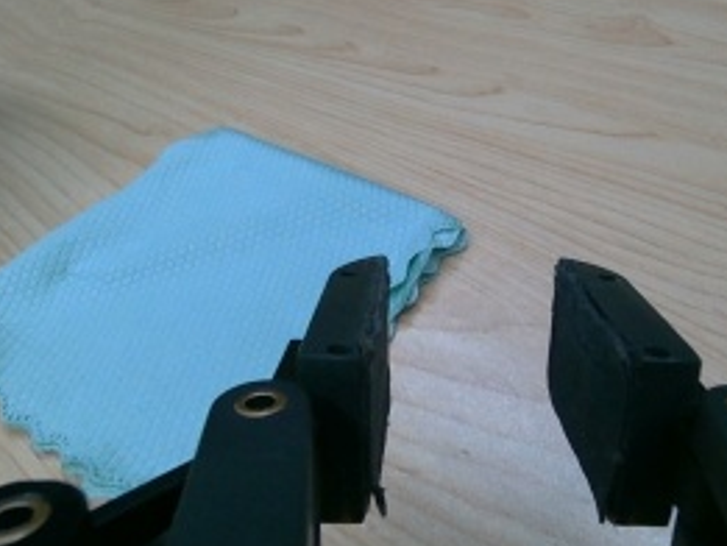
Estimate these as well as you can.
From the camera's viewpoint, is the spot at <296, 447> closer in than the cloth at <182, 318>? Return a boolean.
True
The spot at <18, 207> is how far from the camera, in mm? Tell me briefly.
About 258 mm.
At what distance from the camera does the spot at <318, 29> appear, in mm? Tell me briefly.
About 311 mm.
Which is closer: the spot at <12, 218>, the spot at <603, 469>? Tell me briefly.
Looks like the spot at <603, 469>.
